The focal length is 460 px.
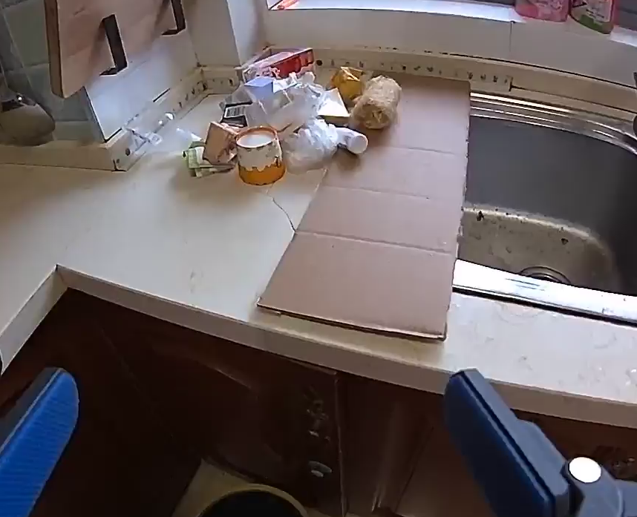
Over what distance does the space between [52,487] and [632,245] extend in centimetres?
94.5

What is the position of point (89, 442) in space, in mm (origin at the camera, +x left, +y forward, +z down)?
(344, 596, 290)

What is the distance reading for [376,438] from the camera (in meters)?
0.518

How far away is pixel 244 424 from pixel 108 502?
325 millimetres

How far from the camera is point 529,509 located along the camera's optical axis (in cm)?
7.3

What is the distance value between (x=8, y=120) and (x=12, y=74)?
77 millimetres

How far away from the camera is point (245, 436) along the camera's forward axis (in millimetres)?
670

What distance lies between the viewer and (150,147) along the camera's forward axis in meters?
0.626

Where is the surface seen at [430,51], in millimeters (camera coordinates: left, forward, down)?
(-199, 702, -347)

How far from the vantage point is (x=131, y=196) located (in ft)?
1.776

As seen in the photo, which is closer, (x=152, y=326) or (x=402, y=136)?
(x=152, y=326)

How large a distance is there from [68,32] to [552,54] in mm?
710

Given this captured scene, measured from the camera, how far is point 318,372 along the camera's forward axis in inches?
15.92

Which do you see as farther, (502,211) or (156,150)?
(502,211)

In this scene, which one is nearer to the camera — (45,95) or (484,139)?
(45,95)

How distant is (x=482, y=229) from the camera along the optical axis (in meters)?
0.735

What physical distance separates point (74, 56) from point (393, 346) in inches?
18.45

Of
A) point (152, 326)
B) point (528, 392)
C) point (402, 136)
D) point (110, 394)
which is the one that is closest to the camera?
point (528, 392)

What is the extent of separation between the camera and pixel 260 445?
2.223 ft

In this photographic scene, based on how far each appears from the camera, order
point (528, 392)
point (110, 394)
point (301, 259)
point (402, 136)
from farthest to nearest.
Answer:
point (110, 394) → point (402, 136) → point (301, 259) → point (528, 392)

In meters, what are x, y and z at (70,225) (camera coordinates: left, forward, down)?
(0.313, 0.513, -0.040)

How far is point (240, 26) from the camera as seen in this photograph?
690 mm

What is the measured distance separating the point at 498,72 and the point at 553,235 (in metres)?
0.288
